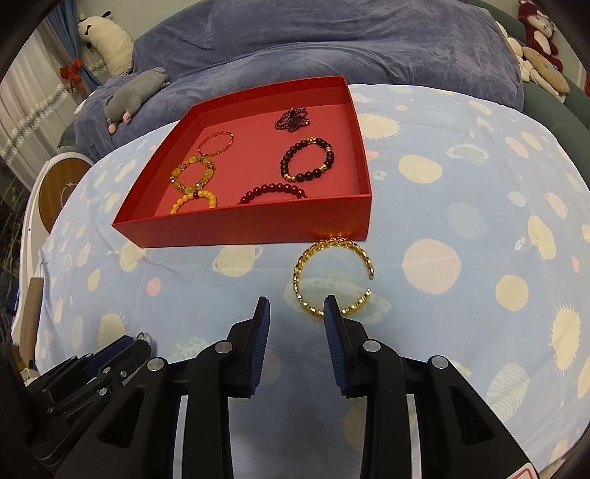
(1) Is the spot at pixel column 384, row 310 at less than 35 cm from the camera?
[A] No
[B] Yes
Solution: [B]
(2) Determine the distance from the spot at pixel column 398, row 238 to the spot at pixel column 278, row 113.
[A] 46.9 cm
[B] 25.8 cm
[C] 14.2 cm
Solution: [B]
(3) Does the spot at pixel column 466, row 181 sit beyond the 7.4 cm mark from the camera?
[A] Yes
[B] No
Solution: [A]
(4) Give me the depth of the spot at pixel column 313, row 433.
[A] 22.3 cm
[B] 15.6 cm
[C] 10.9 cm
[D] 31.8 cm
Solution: [C]
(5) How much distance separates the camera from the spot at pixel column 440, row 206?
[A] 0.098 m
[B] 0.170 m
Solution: [B]
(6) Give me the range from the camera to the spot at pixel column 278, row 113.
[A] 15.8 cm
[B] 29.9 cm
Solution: [B]
